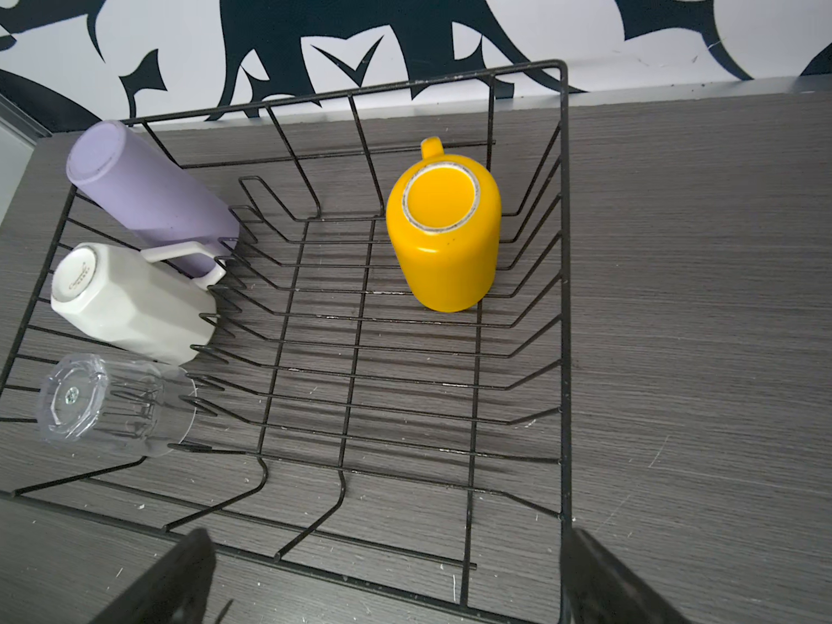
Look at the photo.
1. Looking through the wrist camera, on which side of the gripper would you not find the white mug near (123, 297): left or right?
Right
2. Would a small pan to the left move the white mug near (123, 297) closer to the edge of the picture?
No
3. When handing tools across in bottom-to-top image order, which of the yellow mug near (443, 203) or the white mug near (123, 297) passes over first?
The white mug
